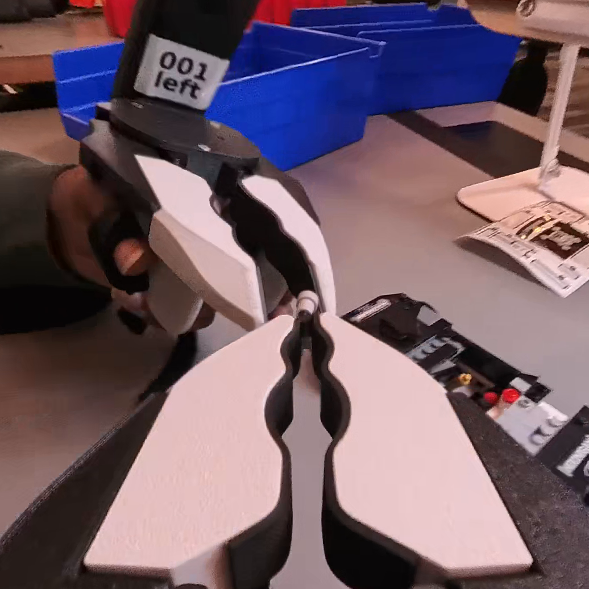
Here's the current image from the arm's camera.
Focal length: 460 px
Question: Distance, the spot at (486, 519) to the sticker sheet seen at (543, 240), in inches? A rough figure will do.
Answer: As the crow flies, the spot at (486, 519) to the sticker sheet seen at (543, 240) is 14 inches.

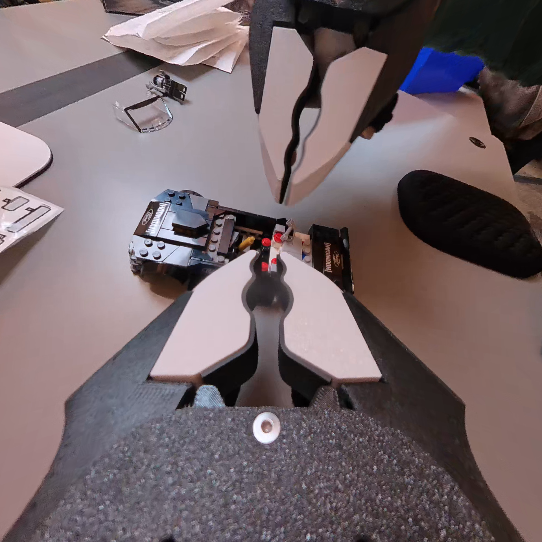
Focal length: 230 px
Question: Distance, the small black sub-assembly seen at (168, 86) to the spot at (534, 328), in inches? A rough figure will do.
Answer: As the crow flies, the small black sub-assembly seen at (168, 86) to the spot at (534, 328) is 19 inches.

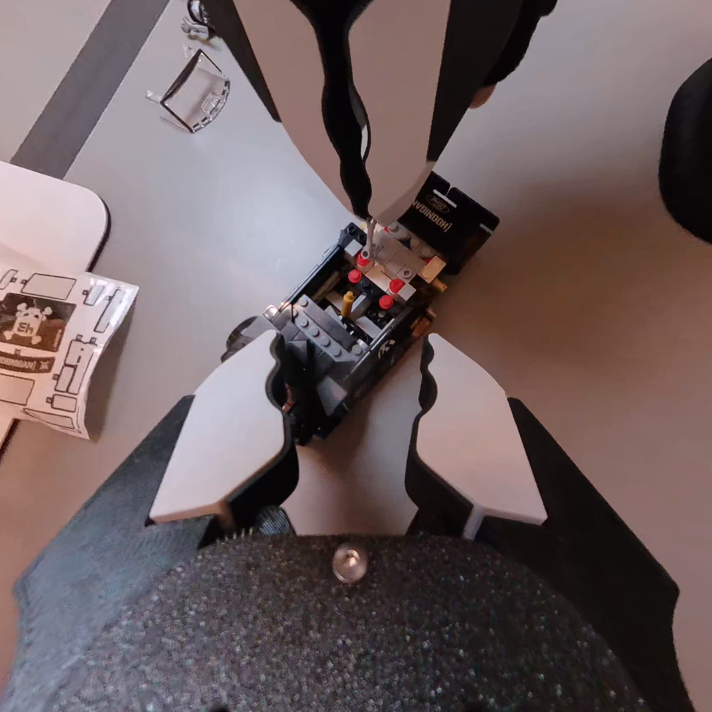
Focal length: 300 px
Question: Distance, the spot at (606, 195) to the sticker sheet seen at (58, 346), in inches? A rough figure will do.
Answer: As the crow flies, the spot at (606, 195) to the sticker sheet seen at (58, 346) is 14 inches.

